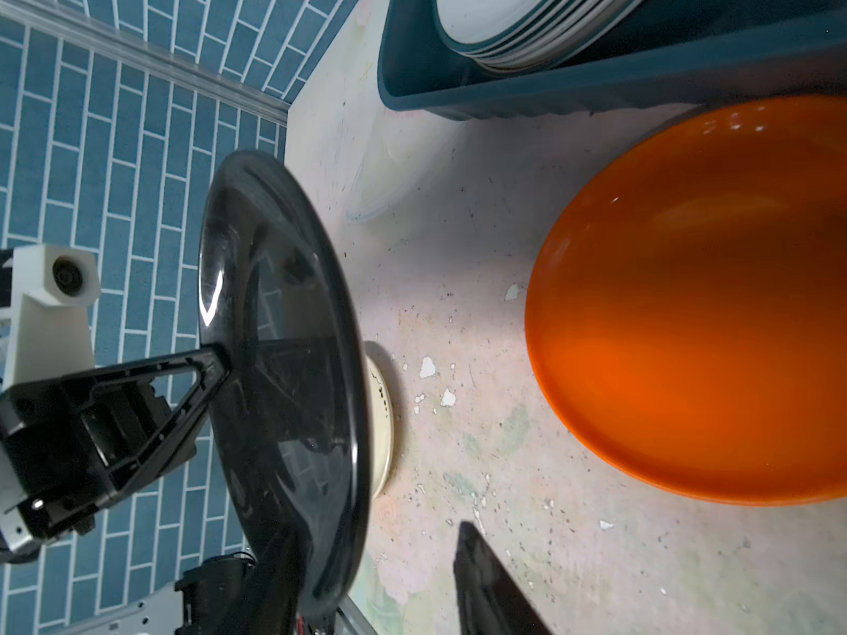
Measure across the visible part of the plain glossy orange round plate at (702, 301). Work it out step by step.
Physical size ≈ 15.0 cm
Opposite edges: (700, 115), (700, 498)
Apparent size = 498 − 115 = 383 px
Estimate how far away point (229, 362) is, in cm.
17.0
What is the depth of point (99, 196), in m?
0.633
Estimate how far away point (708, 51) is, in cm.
11.1
